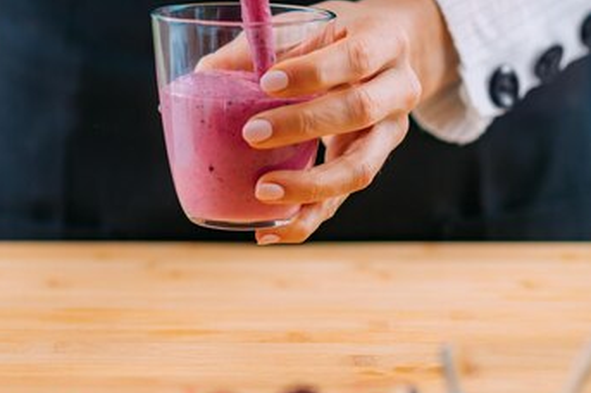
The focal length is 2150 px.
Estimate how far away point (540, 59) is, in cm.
111.5
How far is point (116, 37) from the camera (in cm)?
116.8
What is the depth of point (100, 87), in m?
1.168
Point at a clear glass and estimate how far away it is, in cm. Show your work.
Pixel: (224, 111)
Edge pixels: (219, 4), (230, 228)
Size in pixels = √((230 − 219)² + (228 − 4)²) = 224 px
True size ≈ 9.3 cm
Depth = focal length × true size ÷ size in pixels = 2150 × 9.3 ÷ 224 = 89.3 cm
